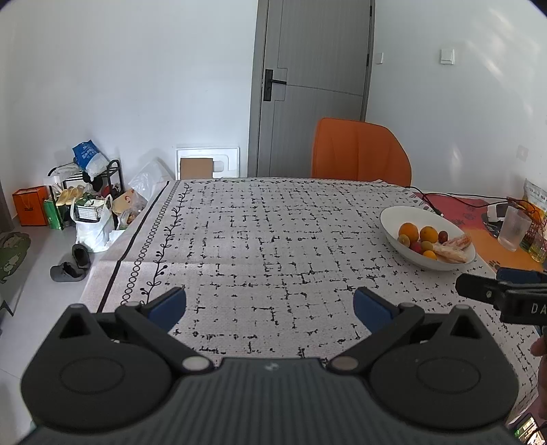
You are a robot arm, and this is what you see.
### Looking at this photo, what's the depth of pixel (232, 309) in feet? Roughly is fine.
About 1 ft from the camera.

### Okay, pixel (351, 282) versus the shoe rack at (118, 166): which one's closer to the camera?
Pixel (351, 282).

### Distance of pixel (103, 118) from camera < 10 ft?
yes

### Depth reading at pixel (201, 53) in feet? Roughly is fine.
The camera is 5 ft from pixel (201, 53).

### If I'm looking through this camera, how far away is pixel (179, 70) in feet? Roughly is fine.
It's roughly 5 ft from the lens.

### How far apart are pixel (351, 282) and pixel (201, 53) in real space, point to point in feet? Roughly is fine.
Around 6 ft.

